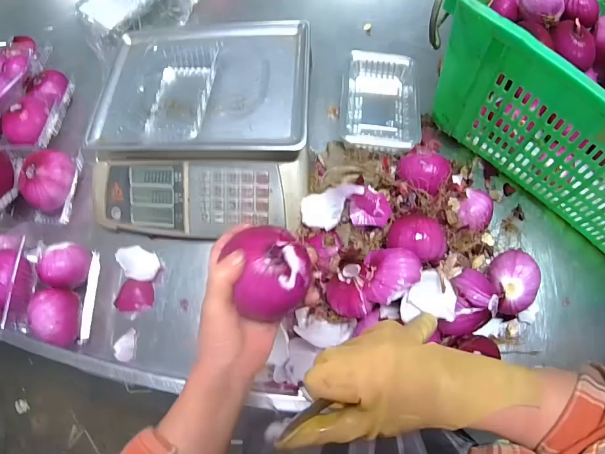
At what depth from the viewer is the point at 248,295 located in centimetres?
32.0

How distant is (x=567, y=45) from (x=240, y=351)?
673mm

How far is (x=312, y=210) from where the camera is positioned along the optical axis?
0.554m

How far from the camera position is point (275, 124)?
1.768 ft

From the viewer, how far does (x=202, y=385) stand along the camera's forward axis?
0.316 m

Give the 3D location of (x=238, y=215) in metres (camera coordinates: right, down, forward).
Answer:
(-0.091, -0.016, 0.567)

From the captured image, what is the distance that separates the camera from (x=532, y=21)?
54.8 cm

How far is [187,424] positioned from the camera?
12.12 inches

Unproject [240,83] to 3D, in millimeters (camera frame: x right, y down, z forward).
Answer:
(-90, -213, 565)

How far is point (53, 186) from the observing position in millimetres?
574

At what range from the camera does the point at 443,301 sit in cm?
46.3

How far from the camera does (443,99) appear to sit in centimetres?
57.5

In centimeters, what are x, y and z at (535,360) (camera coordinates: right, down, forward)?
(35.8, 21.0, 51.5)

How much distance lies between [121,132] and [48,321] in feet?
0.993

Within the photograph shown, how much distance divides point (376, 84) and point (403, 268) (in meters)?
0.352
